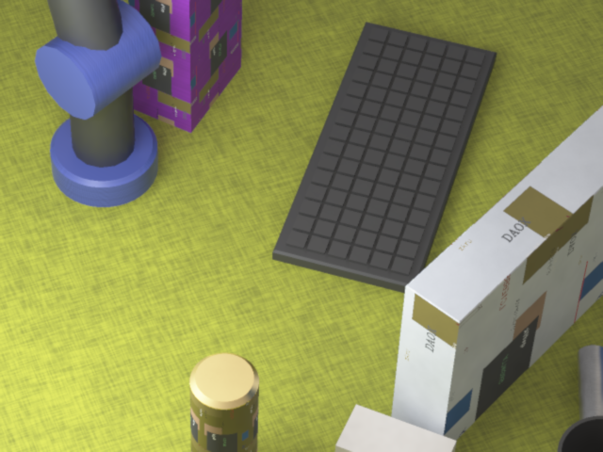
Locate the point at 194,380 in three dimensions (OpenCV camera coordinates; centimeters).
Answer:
(-8.1, 11.8, 162.1)

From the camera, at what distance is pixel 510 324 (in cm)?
170.1

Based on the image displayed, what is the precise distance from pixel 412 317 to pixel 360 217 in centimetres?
25.1

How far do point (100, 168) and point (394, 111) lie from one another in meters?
0.281

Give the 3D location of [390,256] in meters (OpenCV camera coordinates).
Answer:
(0.078, 0.027, 1.855)

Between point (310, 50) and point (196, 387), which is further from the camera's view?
point (310, 50)

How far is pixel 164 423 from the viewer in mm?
1757

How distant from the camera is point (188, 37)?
73.53 inches

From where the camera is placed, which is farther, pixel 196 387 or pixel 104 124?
pixel 104 124

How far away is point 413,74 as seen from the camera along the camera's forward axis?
1.997 m

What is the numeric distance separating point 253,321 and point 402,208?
175mm

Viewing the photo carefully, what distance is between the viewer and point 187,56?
1.887 m

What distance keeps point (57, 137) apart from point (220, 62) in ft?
0.552

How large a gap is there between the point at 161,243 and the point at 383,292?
0.662ft

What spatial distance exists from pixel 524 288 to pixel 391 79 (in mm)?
376

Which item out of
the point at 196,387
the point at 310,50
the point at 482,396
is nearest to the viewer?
the point at 196,387

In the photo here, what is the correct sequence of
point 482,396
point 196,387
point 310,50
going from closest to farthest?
point 196,387
point 482,396
point 310,50

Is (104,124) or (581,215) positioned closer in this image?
(581,215)

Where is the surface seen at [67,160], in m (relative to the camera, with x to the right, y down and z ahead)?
(-0.208, -0.058, 1.891)

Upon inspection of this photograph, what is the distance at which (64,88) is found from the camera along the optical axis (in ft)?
5.931

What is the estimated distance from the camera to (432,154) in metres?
1.933

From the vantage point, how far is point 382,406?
1774 mm

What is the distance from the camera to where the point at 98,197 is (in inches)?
74.33
